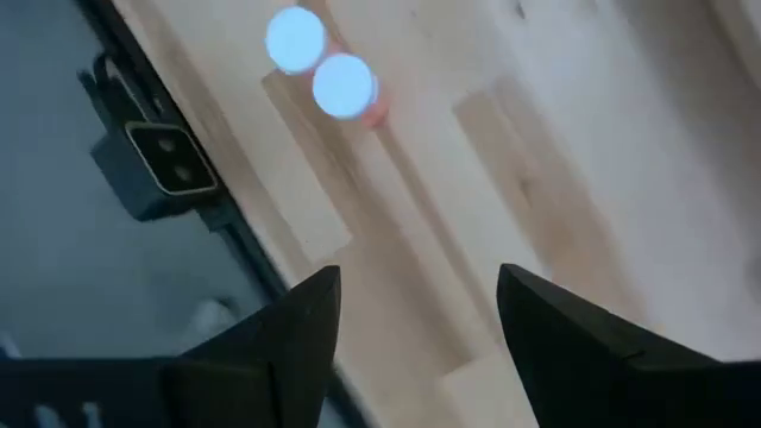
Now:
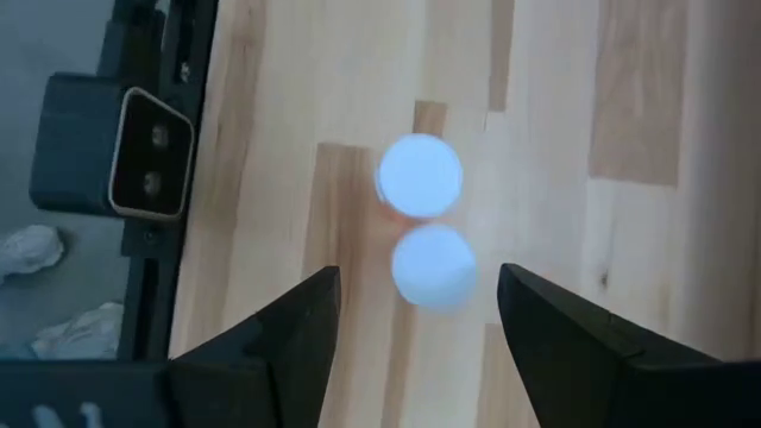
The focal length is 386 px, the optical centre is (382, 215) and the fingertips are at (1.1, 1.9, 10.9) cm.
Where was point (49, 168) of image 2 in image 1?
[128, 197]
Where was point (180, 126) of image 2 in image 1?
[174, 133]
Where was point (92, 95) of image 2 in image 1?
[113, 146]
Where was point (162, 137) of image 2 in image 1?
[169, 145]
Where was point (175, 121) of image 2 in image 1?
[169, 133]
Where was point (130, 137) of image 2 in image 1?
[148, 153]
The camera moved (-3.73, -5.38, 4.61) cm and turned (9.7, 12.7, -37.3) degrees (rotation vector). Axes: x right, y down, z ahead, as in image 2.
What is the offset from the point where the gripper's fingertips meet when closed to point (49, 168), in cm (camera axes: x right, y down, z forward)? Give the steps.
Match in image 1: (128, 197)
Lens distortion: small
Corrected for the turn = (128, 197) rotated by (-9.7, -12.7, 37.3) degrees = (56, 58)
Disparity in y = 58 - 168 = -110 px
Pixels from centre = 58 - 215 = -157 px
Depth = (focal length * move down - pixels from centre * move ahead) / disparity = (386 * (-5.38) - (-157) * 4.61) / (-110) = (-2076.68 - (-723.77)) / (-110) = -1352.91 / (-110) = 12.3 cm
Right of the camera ~ -10.8 cm
Down from the camera ~ -1.6 cm
Offset = (right, down, depth) - fingertips = (-10.8, -1.6, 12.3) - (1.1, 1.9, 10.9) = (-11.9, -3.5, 1.4) cm
Would the fingertips close on that exact spot? no
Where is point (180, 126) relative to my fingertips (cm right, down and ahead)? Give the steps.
Match in image 1: (174, 133)
Lens distortion: small
Corrected for the turn = (174, 133) rotated by (-9.7, -12.7, 37.3) degrees = (154, 44)
Disparity in y = 44 - 126 = -82 px
Pixels from centre = 44 - 215 = -171 px
Depth = (focal length * move down - pixels from centre * move ahead) / disparity = (386 * (-5.38) - (-171) * 4.61) / (-82) = (-2076.68 - (-788.31)) / (-82) = -1288.37 / (-82) = 15.7 cm
Right of the camera = (x - centre x) * depth / focal length = (180 - 382) * 15.7 / 386 = -8.2 cm
Down from the camera = (y - centre y) * depth / focal length = (126 - 215) * 15.7 / 386 = -3.6 cm
Offset = (right, down, depth) - fingertips = (-8.2, -3.6, 15.7) - (1.1, 1.9, 10.9) = (-9.3, -5.5, 4.8) cm
Would the fingertips close on that exact spot? no
